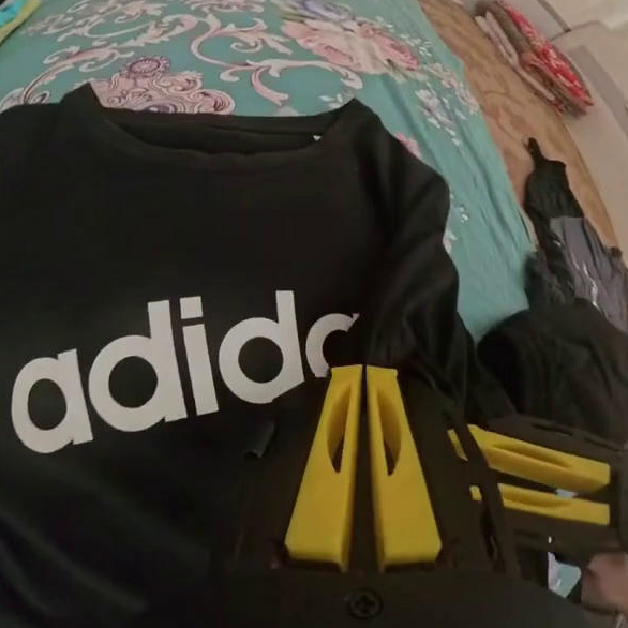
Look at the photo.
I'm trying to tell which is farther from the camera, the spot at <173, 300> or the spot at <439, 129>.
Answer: the spot at <439, 129>
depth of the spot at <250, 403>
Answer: 174 millimetres
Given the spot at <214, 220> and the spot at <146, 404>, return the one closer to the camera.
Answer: the spot at <146, 404>
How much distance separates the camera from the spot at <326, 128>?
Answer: 264 millimetres
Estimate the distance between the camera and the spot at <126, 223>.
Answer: 173 millimetres
